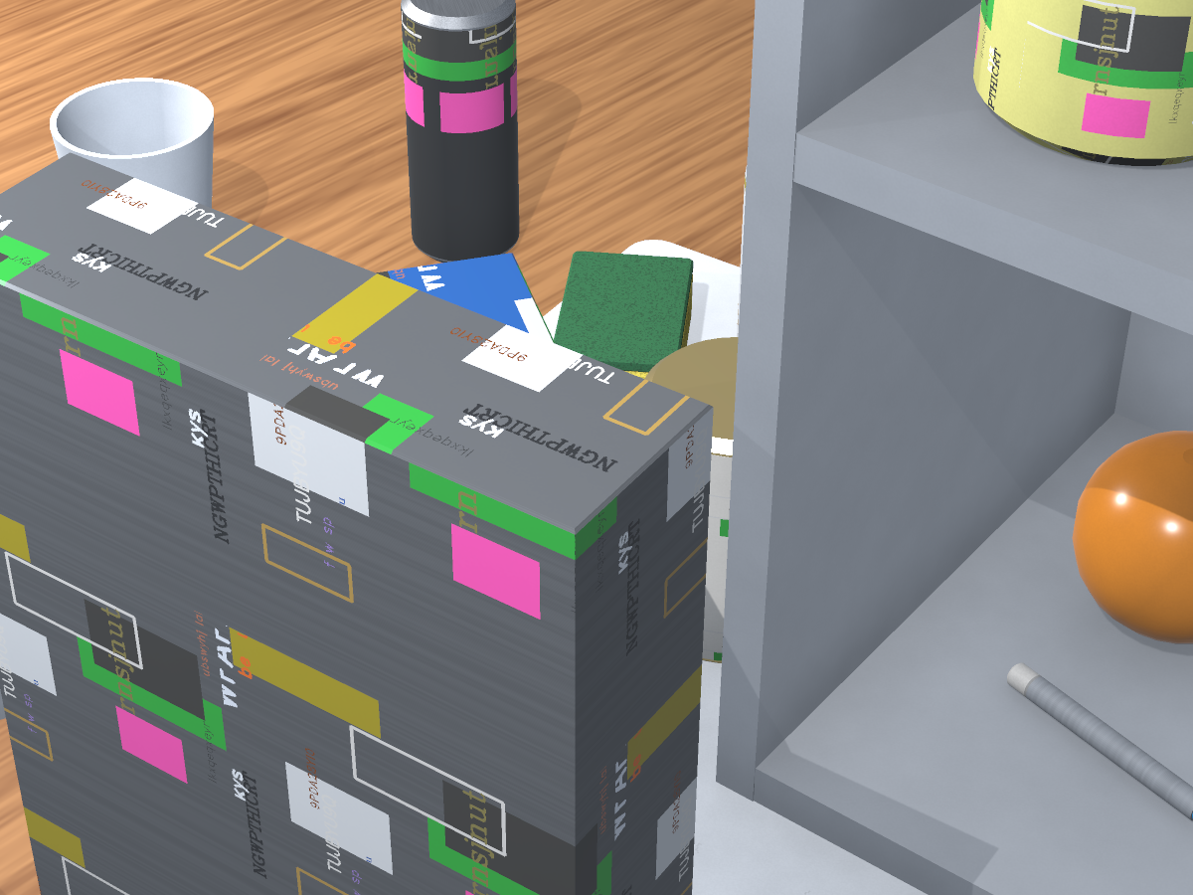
What depth does the camera see the can at pixel (461, 126) at? Give it in cm. Format: JSON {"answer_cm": 112.0}
Out of the surface at (799, 762) and the surface at (475, 150), which one is the farther away? Format: JSON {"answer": "surface at (475, 150)"}
Estimate the true distance between the can at pixel (461, 126) and the sponge at pixel (626, 308). Give it in cm. Format: JSON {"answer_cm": 12.2}
Is the separation between the sponge at pixel (626, 308) and the camera under 200 cm? Format: JSON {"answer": true}
Say the depth of the surface at (84, 511). Give it in cm. Format: JSON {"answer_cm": 61.9}
Distance from the surface at (460, 142) to the surface at (914, 613)? Give it in cm. Format: JSON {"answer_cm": 33.5}
What is the Euclidean distance between the surface at (628, 868) and the surface at (84, 511)? Give it in cm. Format: JSON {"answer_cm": 16.7}
Work out how far the surface at (628, 868) is from the camera's viewpoint. Give it in cm. Format: JSON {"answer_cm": 60.4}
